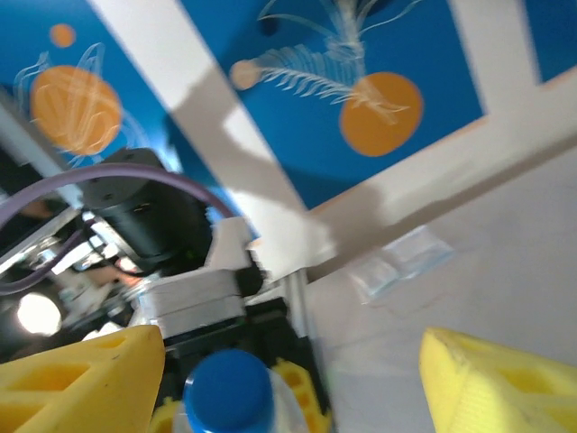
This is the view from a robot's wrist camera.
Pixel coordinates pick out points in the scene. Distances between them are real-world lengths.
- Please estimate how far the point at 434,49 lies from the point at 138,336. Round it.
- 0.72 m
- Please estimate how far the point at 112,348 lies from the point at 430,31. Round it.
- 0.72 m
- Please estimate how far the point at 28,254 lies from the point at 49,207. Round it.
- 0.15 m
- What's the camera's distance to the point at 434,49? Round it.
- 0.64 m
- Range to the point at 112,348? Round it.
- 0.08 m
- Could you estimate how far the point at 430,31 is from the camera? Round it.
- 0.63 m
